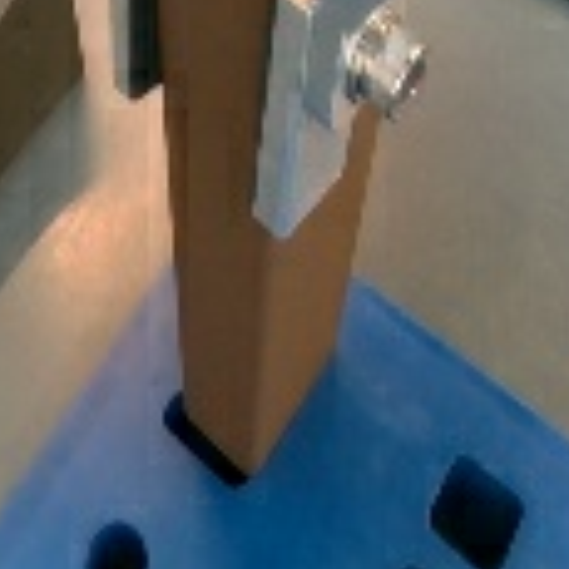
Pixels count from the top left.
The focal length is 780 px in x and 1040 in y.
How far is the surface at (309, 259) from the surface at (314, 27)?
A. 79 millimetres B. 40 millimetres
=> A
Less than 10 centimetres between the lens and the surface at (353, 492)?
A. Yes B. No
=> B
